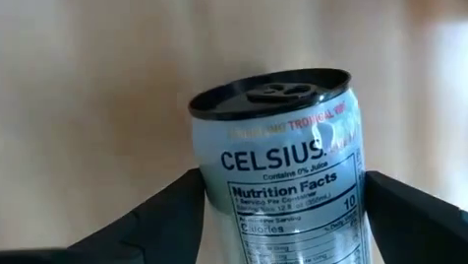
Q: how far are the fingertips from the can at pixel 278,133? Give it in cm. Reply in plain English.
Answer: From the end effector fingertips to the can at pixel 278,133 it is 3.5 cm.
